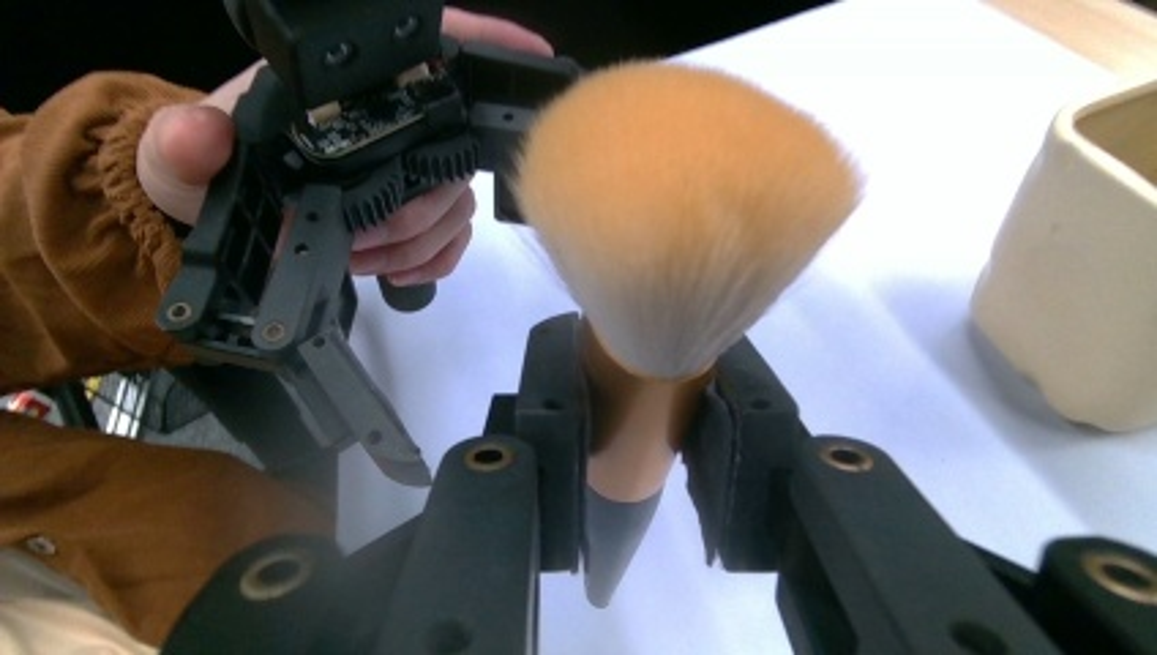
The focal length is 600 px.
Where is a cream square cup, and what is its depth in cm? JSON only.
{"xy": [1065, 285], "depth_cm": 21.2}
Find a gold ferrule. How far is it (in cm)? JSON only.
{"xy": [645, 405], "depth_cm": 8.4}
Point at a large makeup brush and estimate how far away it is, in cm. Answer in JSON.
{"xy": [689, 184], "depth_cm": 5.7}
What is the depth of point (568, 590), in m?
0.246
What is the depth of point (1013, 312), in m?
0.243
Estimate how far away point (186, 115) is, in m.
0.151
